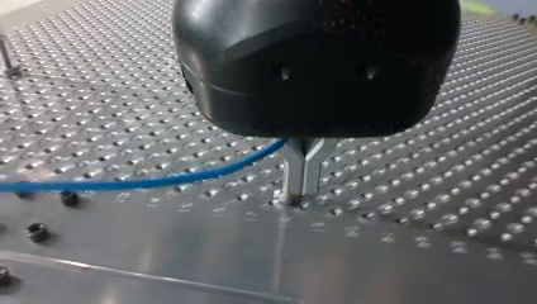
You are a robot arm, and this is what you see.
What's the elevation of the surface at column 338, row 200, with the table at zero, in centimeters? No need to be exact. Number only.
0
